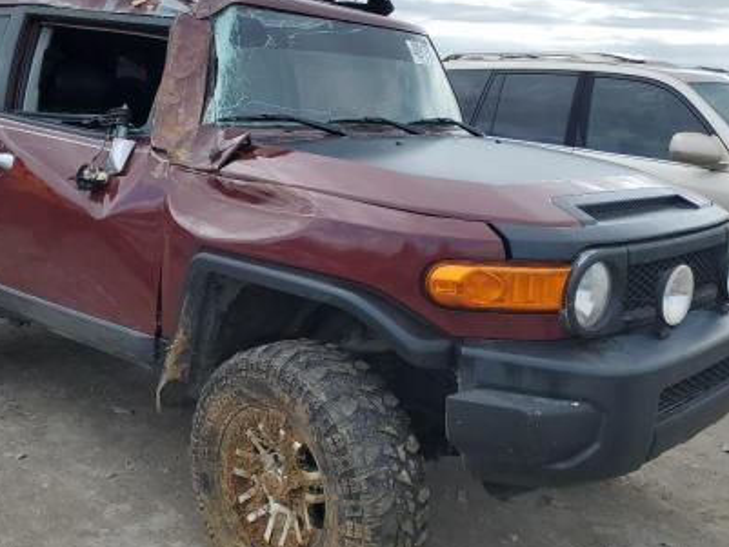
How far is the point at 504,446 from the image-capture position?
2.58 metres

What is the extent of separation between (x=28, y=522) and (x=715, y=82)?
203 inches

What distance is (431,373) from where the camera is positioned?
3075mm

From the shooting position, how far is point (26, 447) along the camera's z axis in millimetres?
4073

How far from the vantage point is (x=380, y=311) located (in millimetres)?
2700

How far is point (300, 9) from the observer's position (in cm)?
363

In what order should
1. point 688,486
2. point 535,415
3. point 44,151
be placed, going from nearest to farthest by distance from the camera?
1. point 535,415
2. point 44,151
3. point 688,486

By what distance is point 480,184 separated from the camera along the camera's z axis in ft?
9.16

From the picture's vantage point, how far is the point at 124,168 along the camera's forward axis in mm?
3354

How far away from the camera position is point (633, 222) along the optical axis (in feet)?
9.63

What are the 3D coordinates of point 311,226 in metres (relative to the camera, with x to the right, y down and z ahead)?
(-0.16, -0.14, 2.80)

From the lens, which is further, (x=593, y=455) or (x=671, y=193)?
(x=671, y=193)

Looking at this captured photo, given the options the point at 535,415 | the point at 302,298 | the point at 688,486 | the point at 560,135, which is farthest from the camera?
the point at 560,135

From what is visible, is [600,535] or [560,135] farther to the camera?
[560,135]

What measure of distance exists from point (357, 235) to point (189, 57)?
1072 mm

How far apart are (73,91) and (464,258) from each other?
2.31 meters

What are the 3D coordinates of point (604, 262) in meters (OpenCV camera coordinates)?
(0.67, -0.03, 2.69)

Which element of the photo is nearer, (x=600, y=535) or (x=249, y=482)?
(x=249, y=482)

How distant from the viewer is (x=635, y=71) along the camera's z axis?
6406mm

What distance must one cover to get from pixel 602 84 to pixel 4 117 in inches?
164

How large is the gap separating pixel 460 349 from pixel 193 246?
1013mm

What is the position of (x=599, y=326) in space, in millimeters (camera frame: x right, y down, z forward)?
(653, 147, 2692)

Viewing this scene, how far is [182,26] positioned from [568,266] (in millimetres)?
1654
